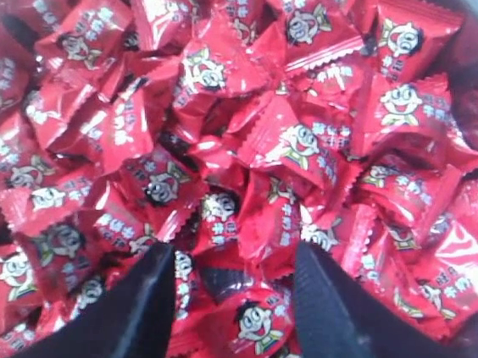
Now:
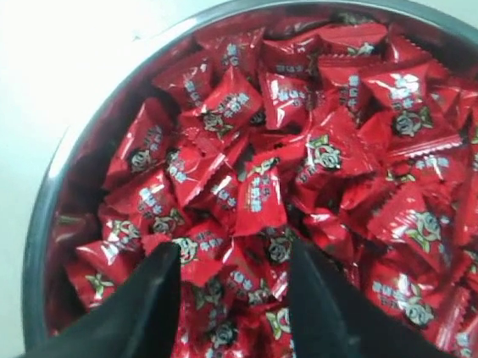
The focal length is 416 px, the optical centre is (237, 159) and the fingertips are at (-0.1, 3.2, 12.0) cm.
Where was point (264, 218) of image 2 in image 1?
[129, 149]
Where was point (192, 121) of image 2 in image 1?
[52, 49]
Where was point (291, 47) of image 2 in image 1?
out of view
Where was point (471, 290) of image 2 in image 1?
[379, 206]
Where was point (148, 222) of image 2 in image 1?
[4, 174]
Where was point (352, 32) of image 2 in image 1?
out of view
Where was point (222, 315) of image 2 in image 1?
[84, 268]
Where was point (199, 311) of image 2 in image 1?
[47, 266]
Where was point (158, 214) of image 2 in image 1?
[15, 164]
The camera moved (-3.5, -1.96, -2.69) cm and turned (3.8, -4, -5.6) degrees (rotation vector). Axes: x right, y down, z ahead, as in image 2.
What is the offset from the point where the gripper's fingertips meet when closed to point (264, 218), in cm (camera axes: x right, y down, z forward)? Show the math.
Same point in image 1: (129, 149)
Lens distortion: small
Without the rotation = (129, 149) rotated by (-3.8, 4, 5.6) degrees = (160, 168)
Shift in x = 160 − 264 = -104 px
Pixels from centre = 160 − 237 = -77 px
Depth = (focal length × move right − pixels from centre × move ahead) ÷ shift = (416 × (-3.5) − (-77) × (-2.69)) ÷ (-104) = (-1456 − 207.13) ÷ (-104) = -1663.13 ÷ (-104) = 16.0 cm
Right of the camera = (x − centre x) × depth ÷ focal length = (264 − 237) × 16.0 ÷ 416 = 1.0 cm
Down from the camera = (y − centre y) × depth ÷ focal length = (218 − 159) × 16.0 ÷ 416 = 2.3 cm
Offset = (right, down, depth) − fingertips = (1.0, 2.3, 16.0) − (-0.1, 3.2, 12.0) = (1.1, -0.9, 4.0) cm
If I closed now, would that point be between the fingertips? no
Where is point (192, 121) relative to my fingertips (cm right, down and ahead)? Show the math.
Same point in image 1: (52, 49)
Lens distortion: small
Without the rotation = (52, 49) rotated by (-3.8, 4, 5.6) degrees = (98, 65)
Shift in x = 98 − 192 = -94 px
Pixels from centre = 98 − 237 = -139 px
Depth = (focal length × move right − pixels from centre × move ahead) ÷ shift = (416 × (-3.5) − (-139) × (-2.69)) ÷ (-94) = (-1456 − 373.91) ÷ (-94) = -1829.91 ÷ (-94) = 19.5 cm
Right of the camera = (x − centre x) × depth ÷ focal length = (192 − 237) × 19.5 ÷ 416 = -2.1 cm
Down from the camera = (y − centre y) × depth ÷ focal length = (121 − 159) × 19.5 ÷ 416 = -1.8 cm
Offset = (right, down, depth) − fingertips = (-2.1, -1.8, 19.5) − (-0.1, 3.2, 12.0) = (-2.0, -5.0, 7.5) cm
If I closed now, would that point be between the fingertips? no
